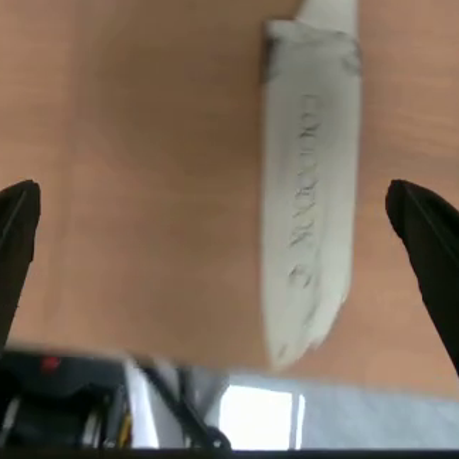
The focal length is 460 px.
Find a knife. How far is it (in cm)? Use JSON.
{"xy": [312, 204], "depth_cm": 21.2}
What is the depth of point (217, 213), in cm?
22.3
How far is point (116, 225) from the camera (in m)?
0.228
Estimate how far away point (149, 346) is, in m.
0.222
